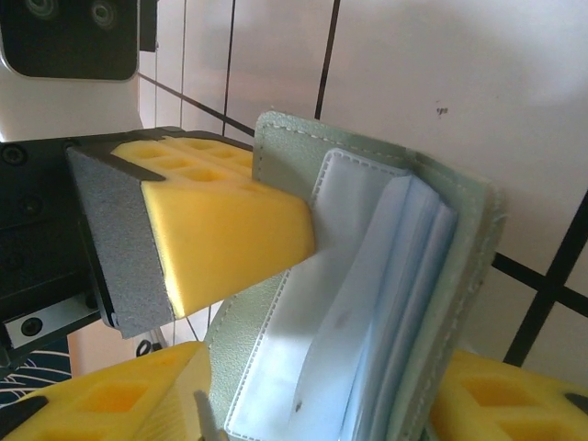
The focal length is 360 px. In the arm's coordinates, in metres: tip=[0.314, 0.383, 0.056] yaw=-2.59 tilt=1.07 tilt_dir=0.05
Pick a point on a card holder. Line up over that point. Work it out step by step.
Card holder: at (292, 144)
Where the gripper would land: (301, 358)
Error right in the image ~ 0.006 m, after correcting for the viewing angle (in raw pixels, the point is left of the landing spot)
Error up in the image ~ 0.054 m
Image right, in the arm's axes = (cos(yaw), sin(yaw)) = (cos(-2.59), sin(-2.59)) = (-0.852, -0.524)
Image up, in the arm's axes = (-sin(yaw), cos(yaw)) = (0.524, -0.852)
Move = error right * image right + error up * image up = 0.006 * (-0.852, -0.524) + 0.054 * (0.524, -0.852) = (0.023, -0.049) m
Goal = tip + move = (0.314, 0.383) + (0.023, -0.049) = (0.337, 0.334) m
Distance to move = sqrt(0.023**2 + (-0.049)**2) = 0.054 m
Lined up before the move (within 0.02 m)? 0.054 >= 0.02, so no
